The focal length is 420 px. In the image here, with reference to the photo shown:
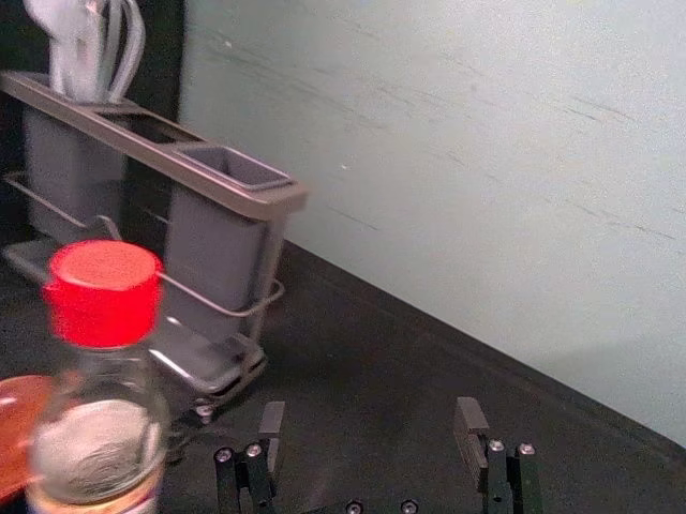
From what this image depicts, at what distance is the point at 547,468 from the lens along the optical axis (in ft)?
1.154

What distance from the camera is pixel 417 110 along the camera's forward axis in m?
0.735

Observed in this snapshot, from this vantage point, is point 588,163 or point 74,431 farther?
point 588,163

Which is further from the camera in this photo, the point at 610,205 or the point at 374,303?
the point at 610,205

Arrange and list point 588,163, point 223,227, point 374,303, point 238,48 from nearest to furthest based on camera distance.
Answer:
1. point 223,227
2. point 374,303
3. point 588,163
4. point 238,48

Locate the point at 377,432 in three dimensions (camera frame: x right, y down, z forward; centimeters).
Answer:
(2.8, 13.7, 33.1)

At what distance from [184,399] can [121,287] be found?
20.9 centimetres

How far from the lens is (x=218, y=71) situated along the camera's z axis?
88.6 cm

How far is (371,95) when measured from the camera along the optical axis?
76.2 centimetres

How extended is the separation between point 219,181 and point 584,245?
64.3cm

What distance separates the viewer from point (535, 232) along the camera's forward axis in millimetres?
710

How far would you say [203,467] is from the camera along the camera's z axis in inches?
10.38

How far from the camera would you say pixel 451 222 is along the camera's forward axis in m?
0.769

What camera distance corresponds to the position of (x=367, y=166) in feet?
2.646

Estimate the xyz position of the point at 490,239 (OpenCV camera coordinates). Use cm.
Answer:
(26.3, -3.3, 74.7)

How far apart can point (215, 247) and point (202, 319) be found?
0.190 ft

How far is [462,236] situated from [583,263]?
0.661 feet

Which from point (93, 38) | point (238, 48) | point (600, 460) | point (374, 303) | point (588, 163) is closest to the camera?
point (93, 38)

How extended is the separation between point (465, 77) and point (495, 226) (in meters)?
0.254

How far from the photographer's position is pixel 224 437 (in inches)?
11.19

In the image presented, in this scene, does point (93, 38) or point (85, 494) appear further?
point (93, 38)

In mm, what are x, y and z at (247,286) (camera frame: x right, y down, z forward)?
(-65, 19, 288)

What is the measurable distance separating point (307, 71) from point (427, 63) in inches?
9.14
